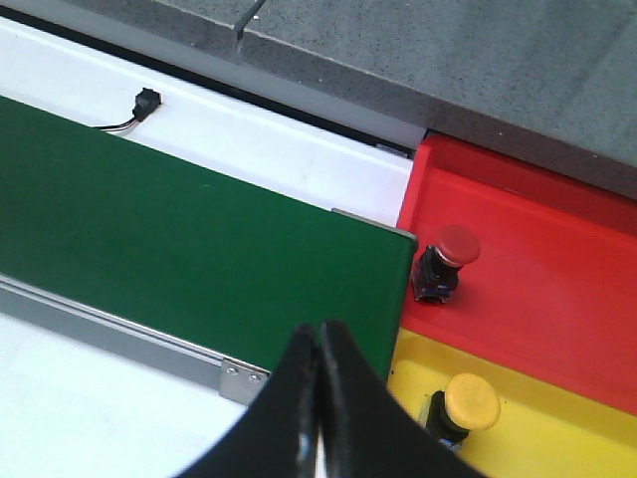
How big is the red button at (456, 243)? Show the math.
Physical size ≈ 3.5 cm
Endpoints: (438, 238), (480, 251)
Size in pixels = sqrt((480 - 438)^2 + (251 - 238)^2) = 44 px
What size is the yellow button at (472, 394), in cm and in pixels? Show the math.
Physical size ≈ 3.6 cm
Endpoints: (472, 373), (472, 429)
Size in pixels = 429 - 373 = 56 px
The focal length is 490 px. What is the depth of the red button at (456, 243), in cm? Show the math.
Distance = focal length * physical size / size in pixels = 490 * 3.5 / 44 = 39.0 cm
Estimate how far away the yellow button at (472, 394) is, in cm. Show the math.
Distance = focal length * physical size / size in pixels = 490 * 3.6 / 56 = 31.5 cm
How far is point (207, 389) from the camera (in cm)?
38.0
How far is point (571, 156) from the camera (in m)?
0.504
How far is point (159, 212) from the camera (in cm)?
38.5
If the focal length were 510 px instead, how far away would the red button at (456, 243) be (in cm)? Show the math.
Distance = focal length * physical size / size in pixels = 510 * 3.5 / 44 = 40.6 cm
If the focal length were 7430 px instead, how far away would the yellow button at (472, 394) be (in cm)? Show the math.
Distance = focal length * physical size / size in pixels = 7430 * 3.6 / 56 = 477.6 cm
